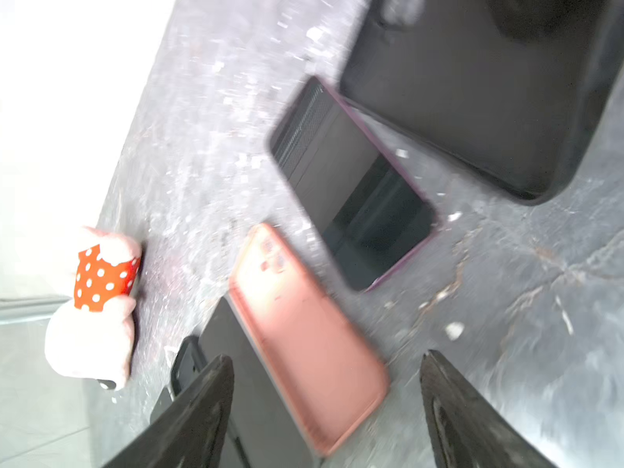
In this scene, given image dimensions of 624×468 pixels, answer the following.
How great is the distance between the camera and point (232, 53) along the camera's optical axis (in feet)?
0.940

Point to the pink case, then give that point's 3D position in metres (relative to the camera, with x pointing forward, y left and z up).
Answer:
[309, 340], at (0.192, 0.001, -0.072)

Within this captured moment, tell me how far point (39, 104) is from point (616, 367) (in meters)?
0.696

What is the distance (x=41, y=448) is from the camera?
53.4 centimetres

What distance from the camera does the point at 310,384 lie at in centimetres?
19.1

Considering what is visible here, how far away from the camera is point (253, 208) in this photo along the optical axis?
24.6 centimetres

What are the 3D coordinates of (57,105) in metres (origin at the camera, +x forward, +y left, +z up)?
(0.448, 0.420, 0.200)

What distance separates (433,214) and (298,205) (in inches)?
4.08

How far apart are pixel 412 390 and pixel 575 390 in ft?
0.233

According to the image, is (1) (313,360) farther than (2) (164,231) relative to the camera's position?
No

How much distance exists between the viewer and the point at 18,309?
629mm

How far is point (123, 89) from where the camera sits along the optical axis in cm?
47.7

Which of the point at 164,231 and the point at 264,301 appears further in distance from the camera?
the point at 164,231

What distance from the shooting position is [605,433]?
0.099m

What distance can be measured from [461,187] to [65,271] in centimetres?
84.3

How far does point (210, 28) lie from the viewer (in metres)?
0.322

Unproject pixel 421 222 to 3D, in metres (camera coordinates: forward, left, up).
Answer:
(0.147, -0.063, 0.006)

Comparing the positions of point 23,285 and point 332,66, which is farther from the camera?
point 23,285
